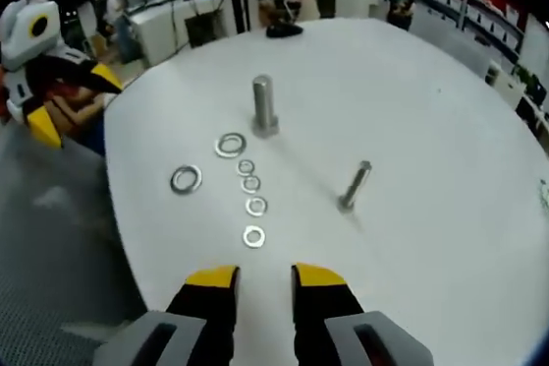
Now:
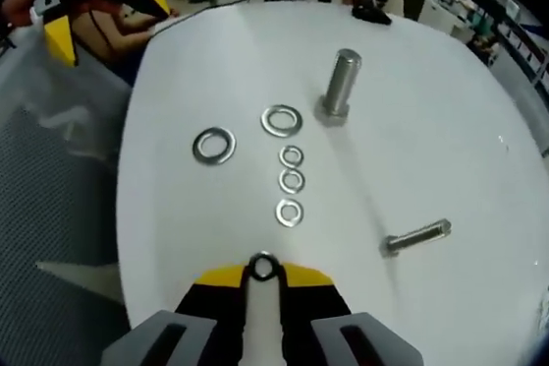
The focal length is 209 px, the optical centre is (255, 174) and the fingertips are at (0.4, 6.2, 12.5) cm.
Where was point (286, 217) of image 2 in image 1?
[255, 210]
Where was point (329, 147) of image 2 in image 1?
[271, 151]
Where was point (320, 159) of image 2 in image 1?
[267, 162]
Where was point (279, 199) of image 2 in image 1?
[245, 199]
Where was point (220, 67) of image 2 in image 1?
[171, 119]
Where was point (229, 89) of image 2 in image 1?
[183, 134]
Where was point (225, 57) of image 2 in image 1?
[172, 110]
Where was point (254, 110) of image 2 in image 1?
[207, 144]
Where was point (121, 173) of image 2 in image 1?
[120, 226]
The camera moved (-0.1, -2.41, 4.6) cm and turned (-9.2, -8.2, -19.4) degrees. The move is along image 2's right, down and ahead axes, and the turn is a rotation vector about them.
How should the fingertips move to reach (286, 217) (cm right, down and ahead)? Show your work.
Same point in image 1: (255, 210)
Lens distortion: small
With the camera's turn undone = (255, 210) rotated by (9.2, 8.2, 19.4) degrees = (278, 180)
Shift in y = 180 − 217 = -37 px
Pixels from centre = 180 − 174 = 6 px
Depth = (focal length × move down − pixels from centre × move ahead) / shift = (209 × (-2.41) − 6 × 4.6) / (-37) = (-503.69 − 27.6) / (-37) = -531.29 / (-37) = 14.4 cm
Right of the camera = (x − centre x) × depth / focal length = (286 − 255) × 14.4 / 209 = 2.1 cm
Down from the camera = (y − centre y) × depth / focal length = (217 − 174) × 14.4 / 209 = 3.0 cm
Offset = (right, down, depth) − fingertips = (2.1, 3.0, 14.4) − (0.4, 6.2, 12.5) = (1.7, -3.2, 1.9) cm
Between the fingers? no
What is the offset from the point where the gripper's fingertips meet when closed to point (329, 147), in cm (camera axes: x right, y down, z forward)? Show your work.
Same point in image 1: (271, 151)
Lens distortion: small
With the camera's turn undone = (271, 151) rotated by (9.2, 8.2, 19.4) degrees = (315, 128)
Shift in y = 128 − 147 = -19 px
Pixels from centre = 128 − 174 = -46 px
Depth = (focal length × move down − pixels from centre × move ahead) / shift = (209 × (-2.41) − (-46) × 4.6) / (-19) = (-503.69 − (-211.6)) / (-19) = -292.09 / (-19) = 15.4 cm
Right of the camera ≈ 5.7 cm
Down from the camera ≈ -2.1 cm
Offset = (right, down, depth) − fingertips = (5.7, -2.1, 15.4) − (0.4, 6.2, 12.5) = (5.3, -8.3, 2.9) cm
Between the fingers? no
